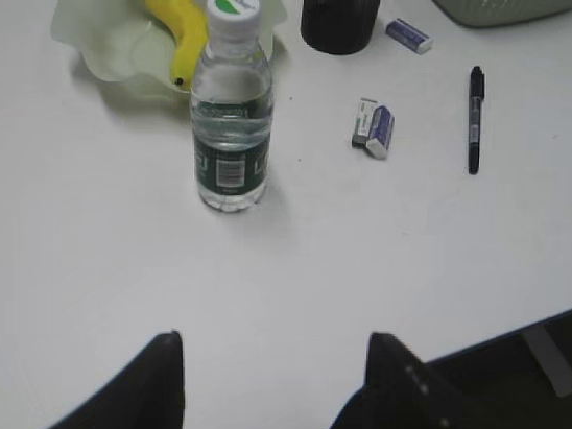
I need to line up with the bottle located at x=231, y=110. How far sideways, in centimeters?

2.5 centimeters to the left.

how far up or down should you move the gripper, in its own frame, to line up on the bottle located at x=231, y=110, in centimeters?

3.0 centimeters up.

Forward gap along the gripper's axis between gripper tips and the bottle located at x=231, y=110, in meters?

0.237 meters.

